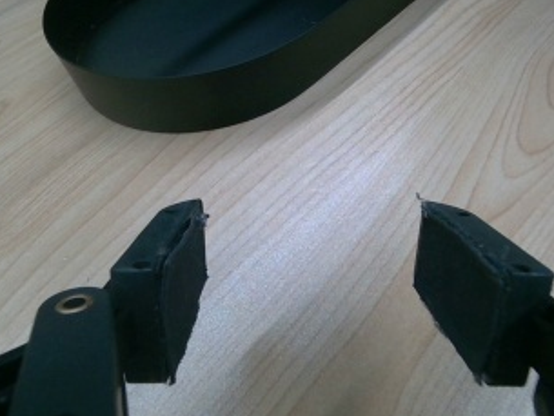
Q: Which of the surface at (338, 80) and the surface at (82, 331) is at the greater distance from the camera?
A: The surface at (338, 80)
Q: Which of the surface at (415, 404) and the surface at (367, 157) is the camera farther from?
A: The surface at (367, 157)
Q: which is deeper the surface at (178, 271) or the surface at (347, 51)
A: The surface at (347, 51)
